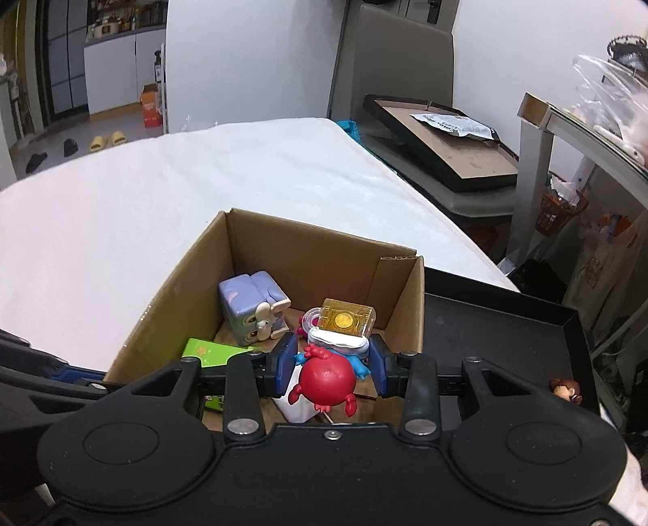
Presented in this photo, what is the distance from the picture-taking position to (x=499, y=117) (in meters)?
0.73

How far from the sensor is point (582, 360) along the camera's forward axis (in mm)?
245

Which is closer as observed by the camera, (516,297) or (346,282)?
(346,282)

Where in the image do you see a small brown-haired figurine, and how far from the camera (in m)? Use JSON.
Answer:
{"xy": [565, 388], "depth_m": 0.211}

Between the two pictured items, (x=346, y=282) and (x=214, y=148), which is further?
(x=214, y=148)

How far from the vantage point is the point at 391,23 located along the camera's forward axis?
2.071 ft

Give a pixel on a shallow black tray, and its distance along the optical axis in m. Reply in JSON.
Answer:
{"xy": [506, 323], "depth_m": 0.294}

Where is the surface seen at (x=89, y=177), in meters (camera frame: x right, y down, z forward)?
(-0.443, -0.164, 0.399)

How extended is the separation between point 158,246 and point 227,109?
130.4 cm

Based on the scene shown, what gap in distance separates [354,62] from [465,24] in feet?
1.54

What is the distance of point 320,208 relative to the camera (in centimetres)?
40.1

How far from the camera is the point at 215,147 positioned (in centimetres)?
50.6

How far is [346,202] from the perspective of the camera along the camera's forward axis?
41.7 centimetres

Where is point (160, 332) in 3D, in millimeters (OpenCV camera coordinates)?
(-103, 39, 157)

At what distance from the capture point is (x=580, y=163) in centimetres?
51.9

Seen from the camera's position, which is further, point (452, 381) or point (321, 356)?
point (321, 356)

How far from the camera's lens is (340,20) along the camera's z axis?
119.2 centimetres

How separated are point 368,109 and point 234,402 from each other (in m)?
0.73

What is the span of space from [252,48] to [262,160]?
1.13m
